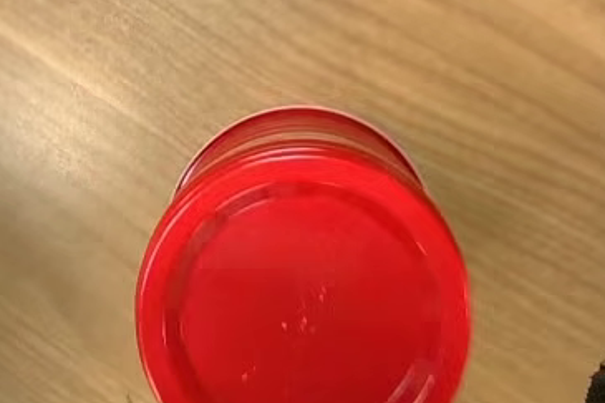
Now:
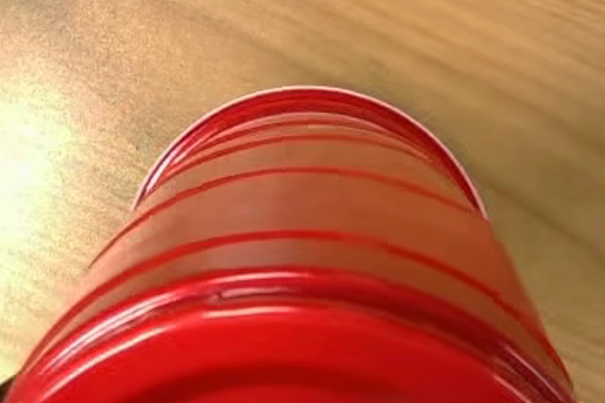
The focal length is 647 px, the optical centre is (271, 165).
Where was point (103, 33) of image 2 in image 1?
out of view
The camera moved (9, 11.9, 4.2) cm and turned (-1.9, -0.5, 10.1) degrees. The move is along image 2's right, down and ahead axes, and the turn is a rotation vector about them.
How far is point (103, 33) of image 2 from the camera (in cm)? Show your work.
Match in image 1: out of view, so can't triangulate
Depth: about 18.8 cm
